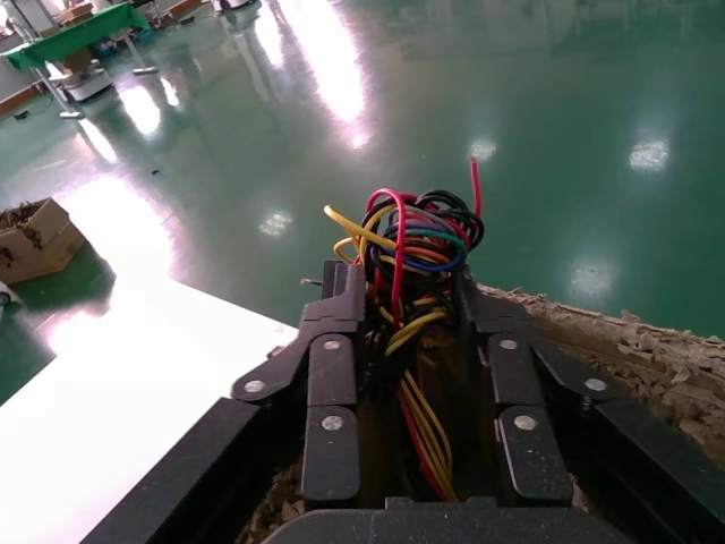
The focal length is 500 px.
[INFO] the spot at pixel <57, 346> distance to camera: 7 ft
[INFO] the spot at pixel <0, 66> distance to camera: 19 ft
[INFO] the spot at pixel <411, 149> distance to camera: 8 ft
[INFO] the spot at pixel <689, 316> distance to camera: 4 ft
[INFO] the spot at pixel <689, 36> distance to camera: 8 ft
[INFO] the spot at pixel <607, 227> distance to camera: 5 ft
